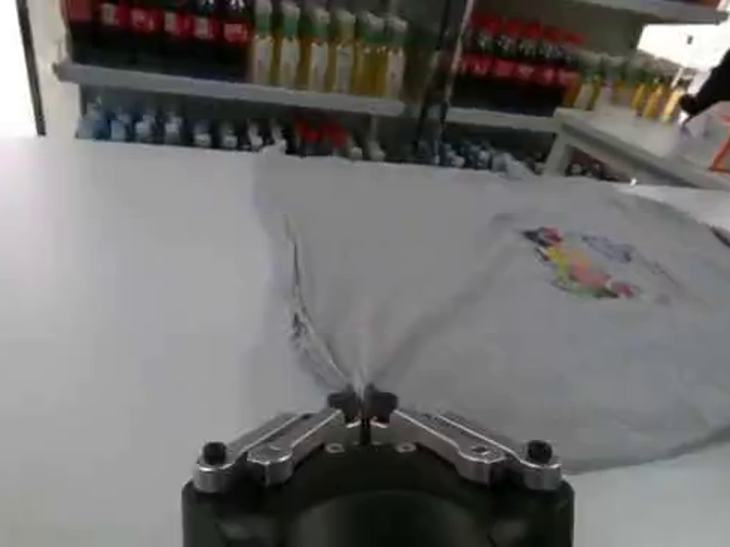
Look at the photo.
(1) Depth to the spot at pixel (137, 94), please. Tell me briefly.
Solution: Somewhere near 54.0 inches.
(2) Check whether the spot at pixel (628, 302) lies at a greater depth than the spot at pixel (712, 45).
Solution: no
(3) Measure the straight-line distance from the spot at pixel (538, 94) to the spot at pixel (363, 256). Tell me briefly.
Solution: Estimated: 52.6 inches.
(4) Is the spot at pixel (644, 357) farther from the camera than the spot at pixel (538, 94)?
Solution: no
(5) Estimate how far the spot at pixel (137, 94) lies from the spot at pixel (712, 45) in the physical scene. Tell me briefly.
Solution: They're about 74.9 inches apart.
